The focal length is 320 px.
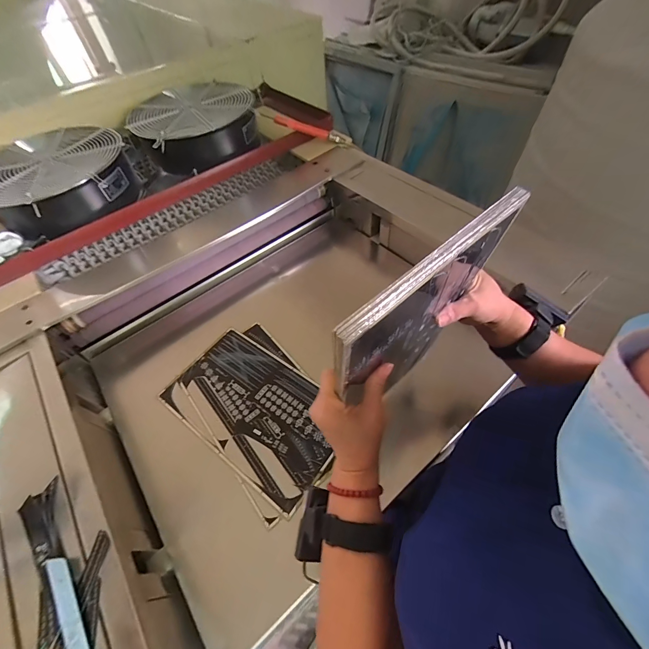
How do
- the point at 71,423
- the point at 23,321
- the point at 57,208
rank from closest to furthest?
1. the point at 71,423
2. the point at 23,321
3. the point at 57,208

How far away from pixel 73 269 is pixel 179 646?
78.4cm

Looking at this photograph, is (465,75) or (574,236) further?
(465,75)

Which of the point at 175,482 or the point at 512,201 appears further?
the point at 175,482

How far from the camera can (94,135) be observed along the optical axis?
768mm

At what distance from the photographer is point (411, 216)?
712mm

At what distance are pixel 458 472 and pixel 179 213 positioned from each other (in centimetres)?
92.1

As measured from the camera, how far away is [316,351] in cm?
119.0

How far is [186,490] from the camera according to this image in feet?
2.33

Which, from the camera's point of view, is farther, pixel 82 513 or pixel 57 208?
pixel 57 208

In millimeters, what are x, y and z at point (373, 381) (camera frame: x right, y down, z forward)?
(50, 57, 321)

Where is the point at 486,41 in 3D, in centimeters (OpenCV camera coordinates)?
(90.0, -157.6, 177.8)

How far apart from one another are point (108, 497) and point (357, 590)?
358mm

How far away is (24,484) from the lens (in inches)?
18.39

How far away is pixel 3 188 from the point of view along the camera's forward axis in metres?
0.69

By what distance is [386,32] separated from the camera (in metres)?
1.91

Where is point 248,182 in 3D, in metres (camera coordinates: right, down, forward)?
(-0.226, -0.424, 0.955)

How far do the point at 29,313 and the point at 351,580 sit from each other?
716mm

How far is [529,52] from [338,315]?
5.110 ft

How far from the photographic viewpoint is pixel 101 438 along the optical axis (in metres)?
0.53

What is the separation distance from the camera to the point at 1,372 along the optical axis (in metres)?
0.54

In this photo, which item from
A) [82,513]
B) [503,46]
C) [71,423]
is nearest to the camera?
[82,513]

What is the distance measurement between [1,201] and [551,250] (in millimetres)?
1572
